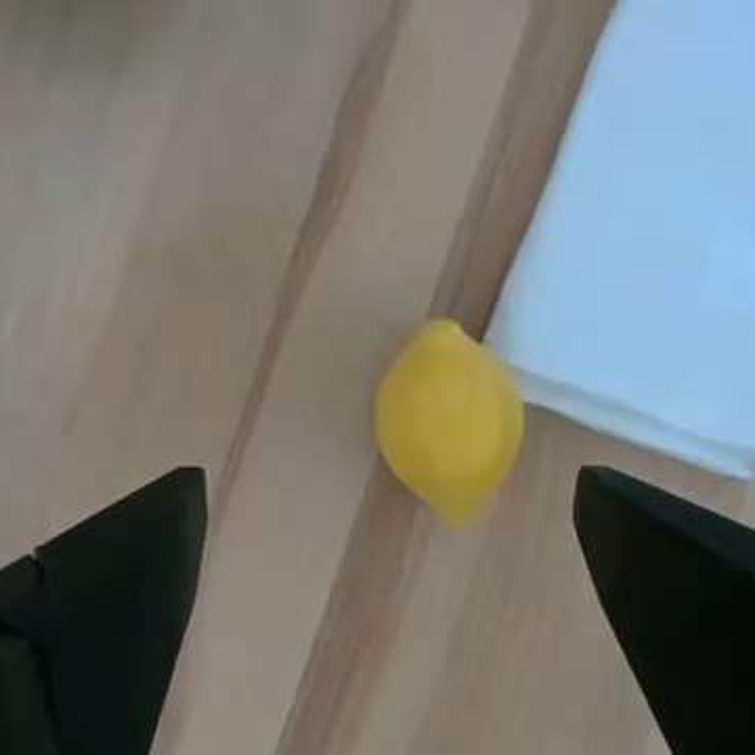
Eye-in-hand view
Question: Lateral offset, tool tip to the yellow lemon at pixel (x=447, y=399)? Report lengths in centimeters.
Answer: 2 centimeters right, roughly.

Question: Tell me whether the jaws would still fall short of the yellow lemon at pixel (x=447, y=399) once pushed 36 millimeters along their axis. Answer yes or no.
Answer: yes

